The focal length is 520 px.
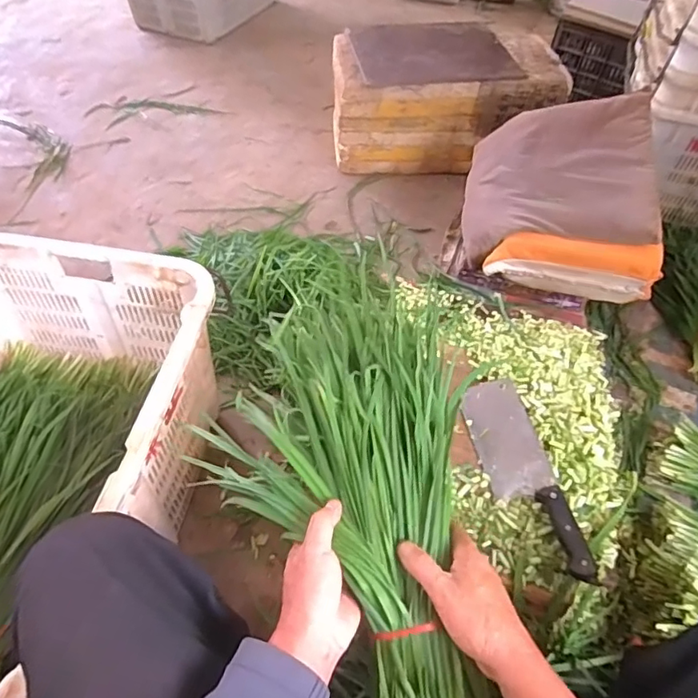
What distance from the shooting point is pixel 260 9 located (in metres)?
2.346

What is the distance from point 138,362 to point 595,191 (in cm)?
93.3

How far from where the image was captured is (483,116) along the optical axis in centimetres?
147.1

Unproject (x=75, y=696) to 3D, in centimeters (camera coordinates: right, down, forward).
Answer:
(-20.9, 26.6, 40.0)

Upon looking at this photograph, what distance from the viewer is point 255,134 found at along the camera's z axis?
1.726 metres

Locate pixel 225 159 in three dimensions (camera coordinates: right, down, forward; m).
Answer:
(-0.390, -0.596, 1.646)

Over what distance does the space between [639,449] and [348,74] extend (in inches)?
46.00

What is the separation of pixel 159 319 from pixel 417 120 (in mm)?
975

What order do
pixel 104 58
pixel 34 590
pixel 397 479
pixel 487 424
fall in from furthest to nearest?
pixel 104 58 → pixel 487 424 → pixel 397 479 → pixel 34 590

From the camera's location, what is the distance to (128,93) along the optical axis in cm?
195.4

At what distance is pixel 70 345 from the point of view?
1028 millimetres

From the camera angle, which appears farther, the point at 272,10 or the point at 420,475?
the point at 272,10

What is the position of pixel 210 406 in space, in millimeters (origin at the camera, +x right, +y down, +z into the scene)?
(-264, 110, 1001)

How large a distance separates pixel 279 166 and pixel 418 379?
123.8 cm

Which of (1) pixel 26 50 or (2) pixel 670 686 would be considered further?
(1) pixel 26 50

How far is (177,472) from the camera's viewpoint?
833 millimetres

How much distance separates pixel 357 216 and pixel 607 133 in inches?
26.24

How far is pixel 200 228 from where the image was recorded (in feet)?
4.765

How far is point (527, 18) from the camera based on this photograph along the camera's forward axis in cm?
241.9

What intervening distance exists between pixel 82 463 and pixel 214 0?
6.512 ft

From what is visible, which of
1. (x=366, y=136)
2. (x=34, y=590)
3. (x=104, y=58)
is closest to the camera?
(x=34, y=590)

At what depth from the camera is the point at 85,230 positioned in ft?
4.737

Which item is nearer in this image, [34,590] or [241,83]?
[34,590]
